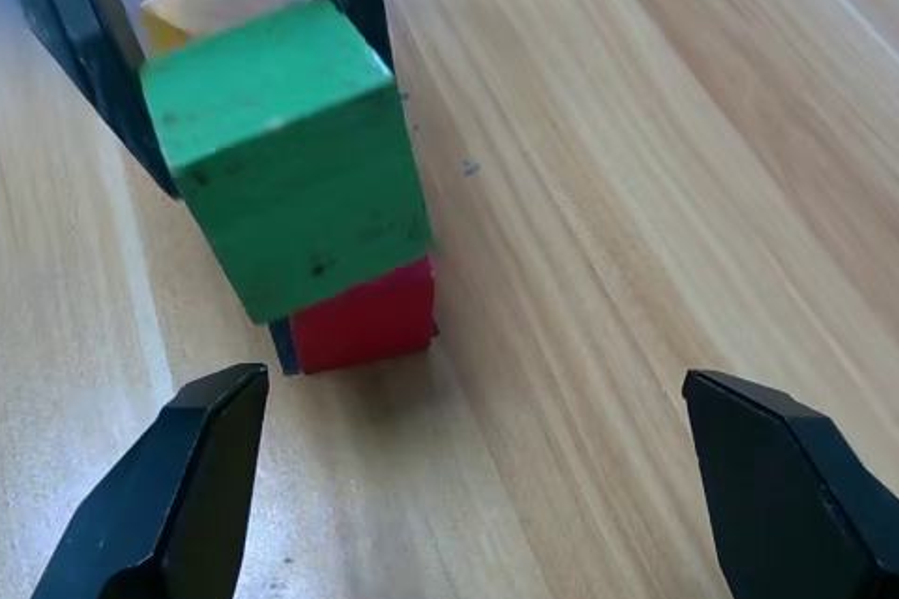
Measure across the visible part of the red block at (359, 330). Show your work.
Physical span ≈ 4.3 cm
Edge pixels: (297, 358), (434, 298)
Span in the image = √((434 - 297)² + (358 - 298)²) = 150 px
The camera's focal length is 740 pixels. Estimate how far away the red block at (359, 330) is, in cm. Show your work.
Distance from the camera = focal length × physical span / span in the image = 740 × 4.3 / 150 = 21.2 cm
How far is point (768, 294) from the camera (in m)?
0.24
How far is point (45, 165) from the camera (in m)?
0.25
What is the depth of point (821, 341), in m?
0.23
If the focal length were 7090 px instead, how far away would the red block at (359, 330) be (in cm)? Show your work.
Distance from the camera = focal length × physical span / span in the image = 7090 × 4.3 / 150 = 203.2 cm
